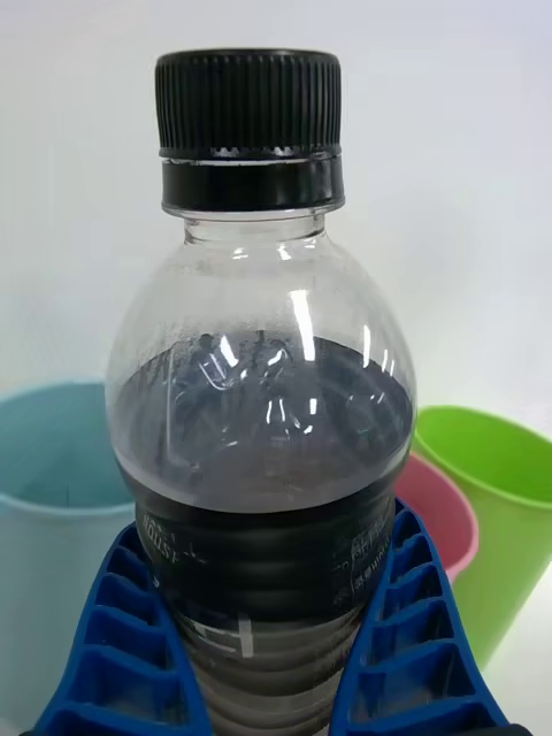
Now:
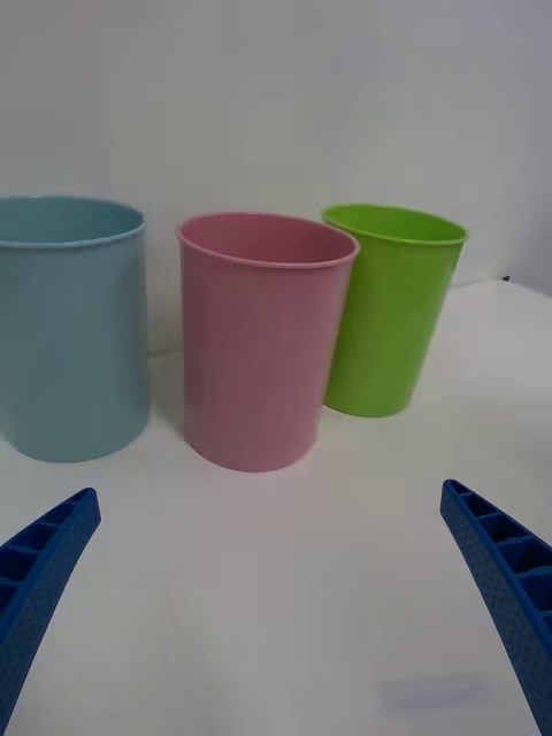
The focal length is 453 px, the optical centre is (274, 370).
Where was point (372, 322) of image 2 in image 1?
[462, 579]
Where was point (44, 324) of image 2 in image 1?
[56, 594]
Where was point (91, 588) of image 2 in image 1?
out of view
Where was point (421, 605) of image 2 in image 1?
out of view
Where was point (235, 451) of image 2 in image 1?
out of view
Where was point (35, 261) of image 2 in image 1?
[60, 529]
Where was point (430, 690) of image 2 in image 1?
out of view
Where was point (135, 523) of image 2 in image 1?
out of view
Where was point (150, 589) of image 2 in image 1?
out of view
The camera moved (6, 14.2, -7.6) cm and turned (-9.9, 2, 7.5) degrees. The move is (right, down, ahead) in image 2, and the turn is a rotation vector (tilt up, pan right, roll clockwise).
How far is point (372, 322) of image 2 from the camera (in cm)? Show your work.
Match in image 1: (462, 579)
Lens distortion: small
Corrected for the turn = (462, 579) rotated by (9.9, -2, -7.5) degrees = (453, 465)
Parallax in y = 465 - 322 = 143 px
Pixels from centre = 465 - 370 = 95 px
Depth = (focal length × move down - pixels from centre × move ahead) / parallax = (453 × 14.2 - 95 × (-7.6)) / 143 = (6432.6 - (-722)) / 143 = 7154.6 / 143 = 50.0 cm
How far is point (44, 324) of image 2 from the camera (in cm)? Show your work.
Match in image 1: (56, 594)
Lens distortion: small
Corrected for the turn = (56, 594) rotated by (9.9, -2, -7.5) degrees = (77, 532)
Parallax in y = 532 - 324 = 208 px
Pixels from centre = 532 - 370 = 162 px
Depth = (focal length × move down - pixels from centre × move ahead) / parallax = (453 × 14.2 - 162 × (-7.6)) / 208 = (6432.6 - (-1231.2)) / 208 = 7663.8 / 208 = 36.8 cm
